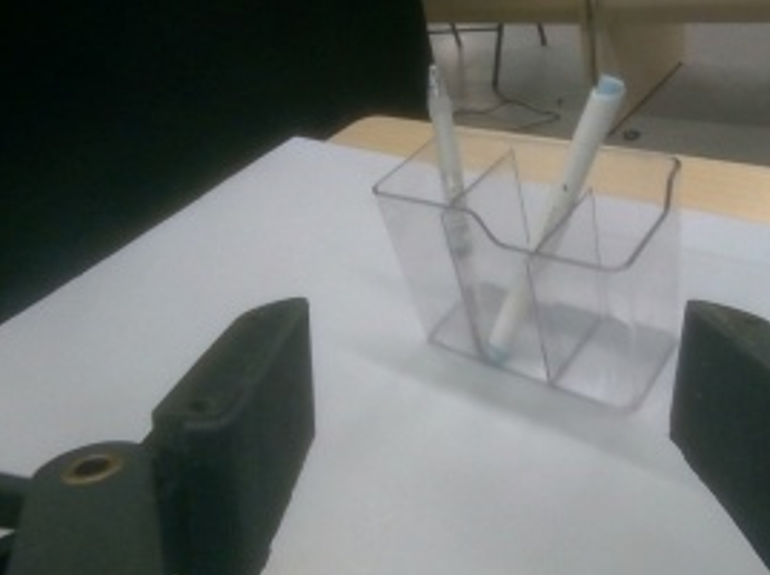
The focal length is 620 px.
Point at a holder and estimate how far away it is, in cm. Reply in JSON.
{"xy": [588, 278], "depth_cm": 24.6}
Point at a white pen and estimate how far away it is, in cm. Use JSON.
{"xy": [605, 101], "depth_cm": 25.8}
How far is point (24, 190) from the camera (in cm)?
111.0
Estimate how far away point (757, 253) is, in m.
0.354
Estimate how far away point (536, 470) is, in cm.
27.8
